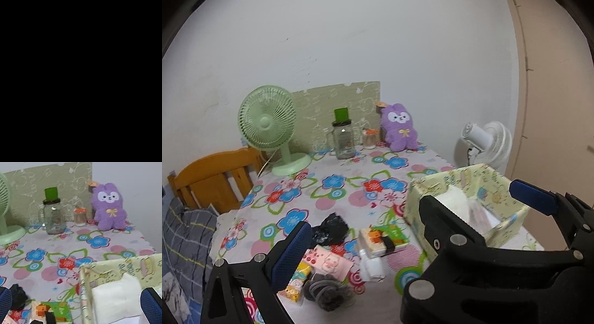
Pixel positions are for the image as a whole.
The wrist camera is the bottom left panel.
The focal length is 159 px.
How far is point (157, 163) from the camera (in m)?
0.641
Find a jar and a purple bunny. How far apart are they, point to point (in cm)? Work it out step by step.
Jar: at (52, 219), depth ~ 62.2 cm
Purple bunny: at (108, 208), depth ~ 62.1 cm
Gap in the image plane ~ 23.1 cm
Depth gap = 62.2 - 62.1 = 0.1 cm
Straight-line distance = sqrt(gap in the image plane**2 + depth gap**2) = sqrt(23.1**2 + 0.1**2) = 23.1 cm
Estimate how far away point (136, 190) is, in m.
0.709
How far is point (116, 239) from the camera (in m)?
0.567
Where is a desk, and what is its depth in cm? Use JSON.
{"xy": [35, 263], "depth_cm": 47.4}
